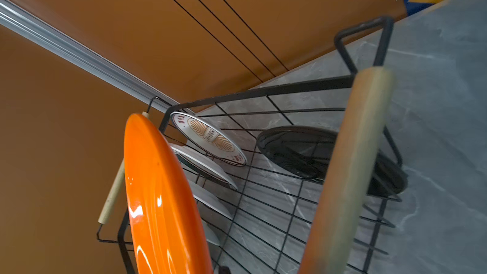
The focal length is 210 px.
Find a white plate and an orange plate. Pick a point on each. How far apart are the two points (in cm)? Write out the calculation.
White plate: pixel (230, 155), depth ≈ 45.7 cm
Orange plate: pixel (171, 248), depth ≈ 13.2 cm
Gap in the image plane ≈ 8.8 cm
Depth gap = 45.7 − 13.2 = 32.5 cm
Straight-line distance = √(gap in the image plane² + depth gap²) = √(8.8² + 32.5²) = 33.7 cm
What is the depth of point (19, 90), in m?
0.515
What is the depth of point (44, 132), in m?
0.541
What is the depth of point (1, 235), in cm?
48.3
